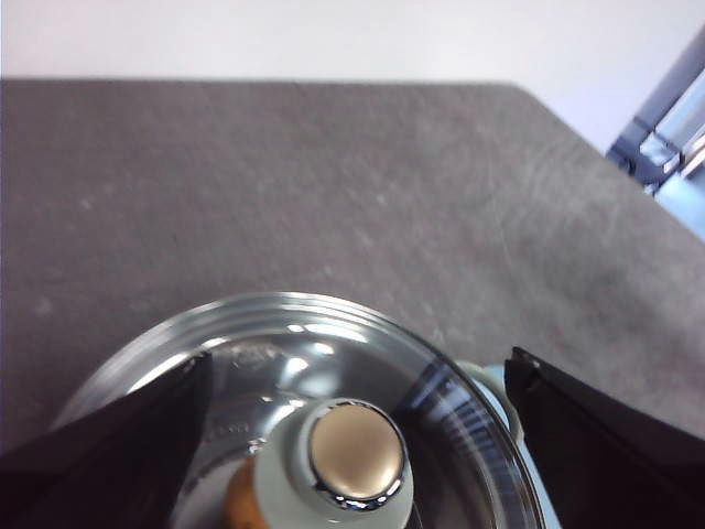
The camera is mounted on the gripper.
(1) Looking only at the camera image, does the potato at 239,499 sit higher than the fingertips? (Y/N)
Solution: N.
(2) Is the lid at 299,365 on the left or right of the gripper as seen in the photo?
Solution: Left.
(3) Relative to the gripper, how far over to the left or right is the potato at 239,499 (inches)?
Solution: It comes to 2.7 in left.
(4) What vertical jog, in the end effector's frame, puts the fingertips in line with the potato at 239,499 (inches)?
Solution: Shift 5.9 in down.
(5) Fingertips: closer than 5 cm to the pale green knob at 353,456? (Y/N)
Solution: N
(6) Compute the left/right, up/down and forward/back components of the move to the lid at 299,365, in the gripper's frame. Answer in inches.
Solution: The gripper should go 1.6 in left, 4.2 in down and 6.9 in forward.
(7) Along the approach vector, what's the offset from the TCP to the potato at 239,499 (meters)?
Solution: 0.104 m in the pointing direction.
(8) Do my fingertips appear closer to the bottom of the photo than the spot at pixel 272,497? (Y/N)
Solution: N.
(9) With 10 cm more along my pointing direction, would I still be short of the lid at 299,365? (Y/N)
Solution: Y
